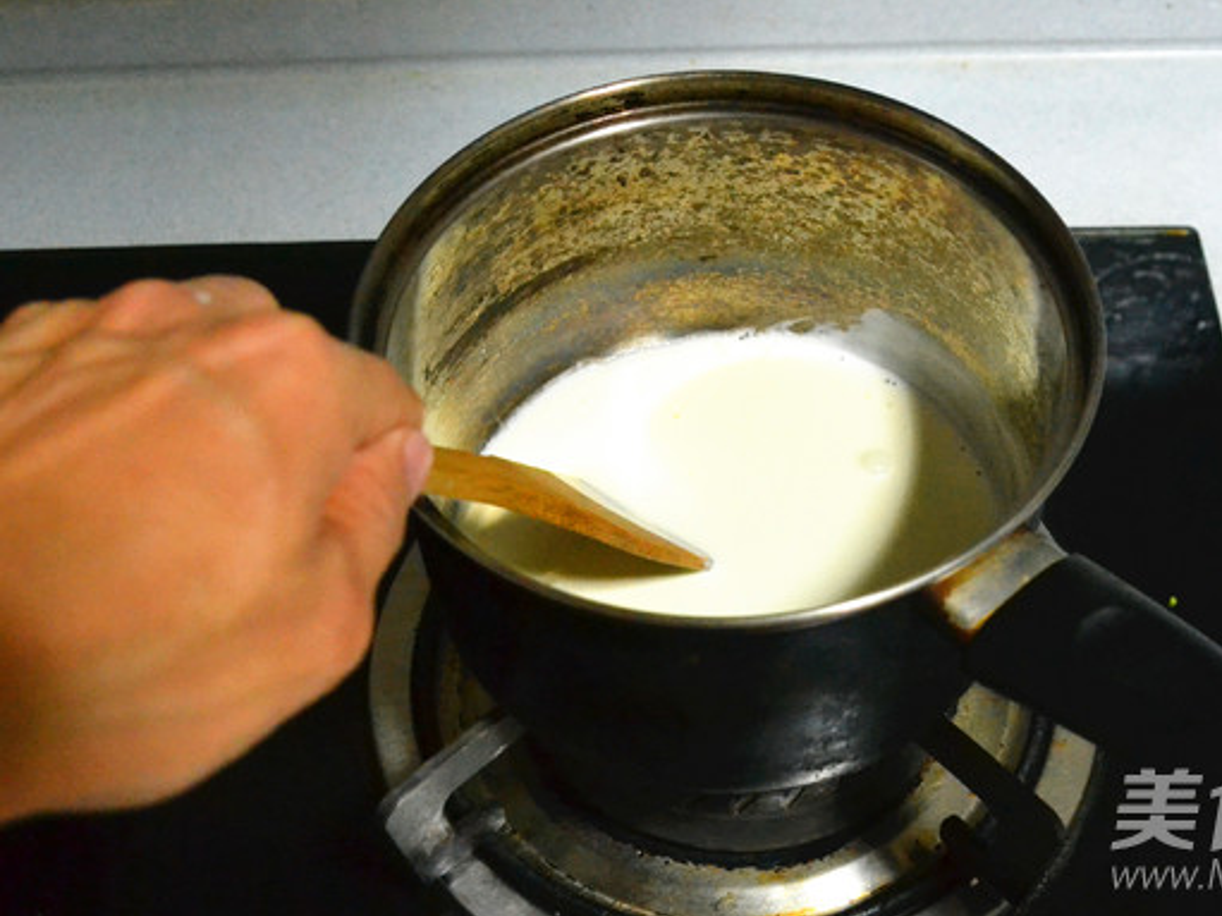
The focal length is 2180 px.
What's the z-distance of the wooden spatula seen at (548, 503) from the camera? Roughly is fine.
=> 49 cm.
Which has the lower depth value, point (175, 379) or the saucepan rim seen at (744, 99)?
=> That's point (175, 379).
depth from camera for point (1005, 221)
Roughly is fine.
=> The depth is 51 cm.
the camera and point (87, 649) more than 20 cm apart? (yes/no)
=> Yes
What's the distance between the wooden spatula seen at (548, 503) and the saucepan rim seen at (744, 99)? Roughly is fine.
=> The distance is about 11 cm.
